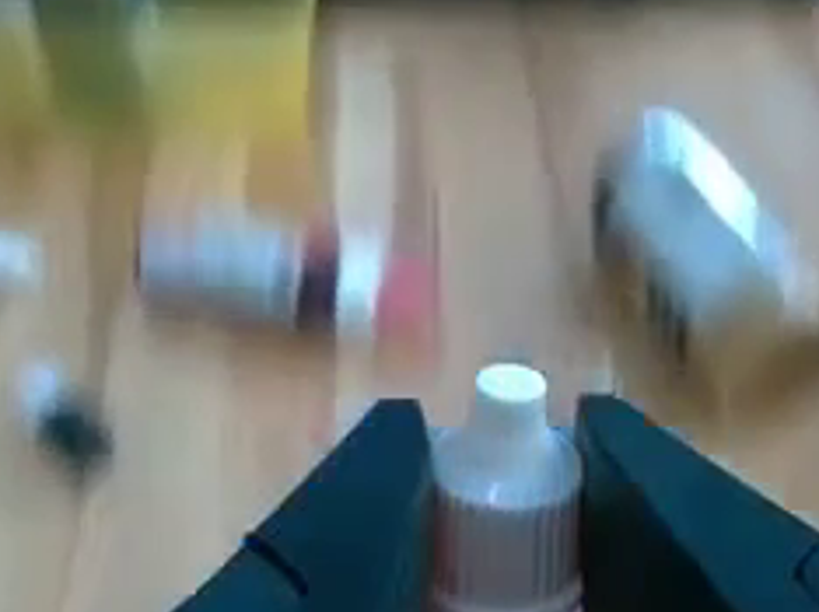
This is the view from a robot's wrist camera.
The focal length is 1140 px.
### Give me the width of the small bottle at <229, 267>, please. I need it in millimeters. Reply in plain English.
The small bottle at <229, 267> is roughly 35 millimetres across.

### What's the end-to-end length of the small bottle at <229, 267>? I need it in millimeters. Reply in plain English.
Based on the photo, the length of the small bottle at <229, 267> is estimated at 118 millimetres.

